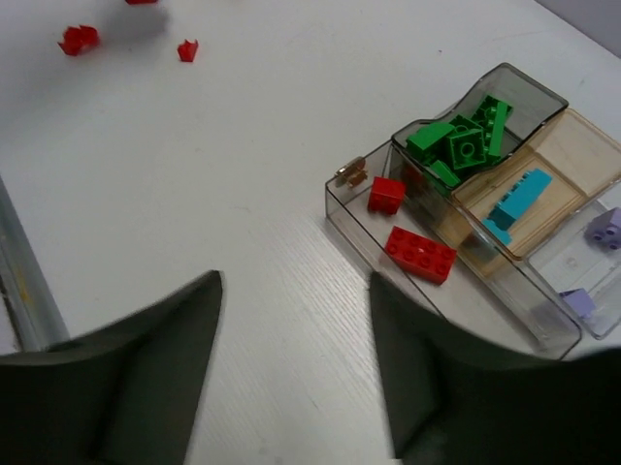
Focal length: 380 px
- What's the range from the camera to the container tray at (353,225)? Roughly is fine.
- approximately 351mm
- What's the range from the camera to the cyan lego at (514,198)? Roughly is fine.
- approximately 362mm
- What's the range from the camera to the point at (341,353)? Roughly is fine.
- approximately 344mm
- What's the range from the camera to the point at (272,395)? Roughly is fine.
- approximately 331mm
- What's the range from the camera to the point at (97,132)? Roughly is fine.
- approximately 454mm
- What's the range from the camera to the point at (274,128)? Roughly is fine.
- approximately 447mm
